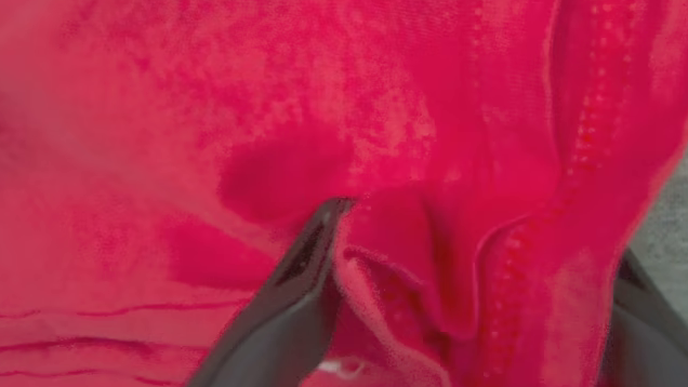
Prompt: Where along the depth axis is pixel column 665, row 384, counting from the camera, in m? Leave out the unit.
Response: 0.063

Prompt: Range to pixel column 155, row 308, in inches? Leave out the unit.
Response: 5.4

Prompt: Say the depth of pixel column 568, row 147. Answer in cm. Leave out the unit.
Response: 8.5

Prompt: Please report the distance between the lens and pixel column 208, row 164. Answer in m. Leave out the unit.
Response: 0.116

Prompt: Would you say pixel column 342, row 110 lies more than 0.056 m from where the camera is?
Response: yes

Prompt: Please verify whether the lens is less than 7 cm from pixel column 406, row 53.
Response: no

